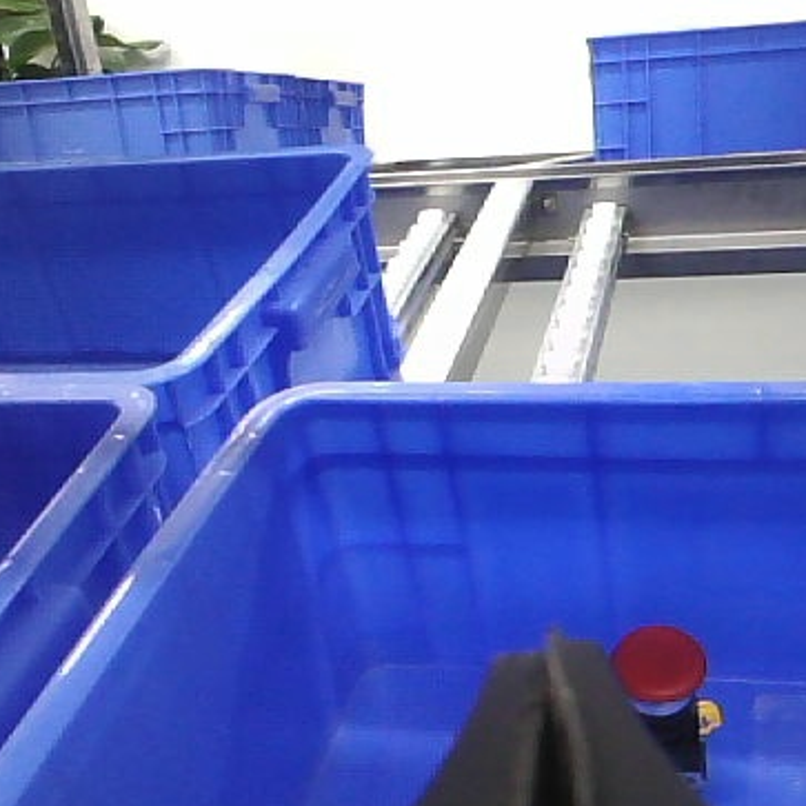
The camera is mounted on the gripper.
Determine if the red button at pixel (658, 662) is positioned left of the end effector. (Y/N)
N
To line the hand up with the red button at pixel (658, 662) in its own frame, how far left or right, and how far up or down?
48 millimetres to the right / 168 millimetres down
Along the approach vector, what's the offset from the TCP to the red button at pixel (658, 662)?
around 278 millimetres
